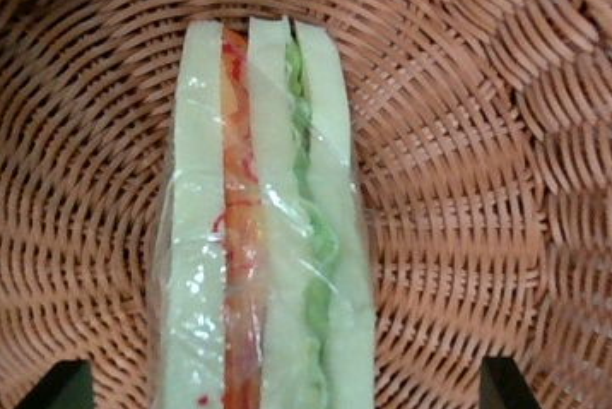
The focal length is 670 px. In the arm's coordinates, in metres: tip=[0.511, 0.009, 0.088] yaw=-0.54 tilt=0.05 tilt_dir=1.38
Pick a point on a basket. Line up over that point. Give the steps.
Basket: pixel (539, 158)
Where the gripper would land: (322, 361)
Error right in the picture ≈ 0.069 m
Error up in the picture ≈ 0.040 m
Picture right, in the arm's axes = (cos(yaw), sin(yaw)) = (cos(-0.54), sin(-0.54)) = (0.858, -0.514)
Picture up, in the arm's axes = (-sin(yaw), cos(yaw)) = (0.514, 0.858)
Move = error right · picture right + error up · picture up = 0.069 · (0.858, -0.514) + 0.040 · (0.514, 0.858) = (0.080, -0.001) m
New position = tip + move = (0.511, 0.009) + (0.080, -0.001) = (0.591, 0.008) m
Distance to move = √(0.080² + (-0.001)²) = 0.080 m
Already lined up (within 0.02 m)? 0.080 ≥ 0.02, so no
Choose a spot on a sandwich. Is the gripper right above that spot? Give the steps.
Sandwich: pixel (265, 295)
Where the gripper would land: (322, 361)
Error right in the picture ≈ -0.012 m
Error up in the picture ≈ 0.021 m
Picture right, in the arm's axes = (cos(yaw), sin(yaw)) = (cos(-0.54), sin(-0.54)) = (0.858, -0.514)
Picture up, in the arm's axes = (-sin(yaw), cos(yaw)) = (0.514, 0.858)
Move = error right · picture right + error up · picture up = -0.012 · (0.858, -0.514) + 0.021 · (0.514, 0.858) = (0.000, 0.024) m
New position = tip + move = (0.511, 0.009) + (0.000, 0.024) = (0.511, 0.033) m
Distance to move = √(0.000² + 0.024²) = 0.024 m
Lined up (within 0.02 m)? 0.024 ≥ 0.02, so no
